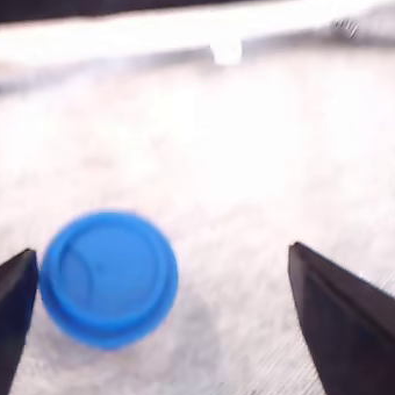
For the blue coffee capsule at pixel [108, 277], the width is 1.4 inches.
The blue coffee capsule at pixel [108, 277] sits 5.5 inches from the camera.
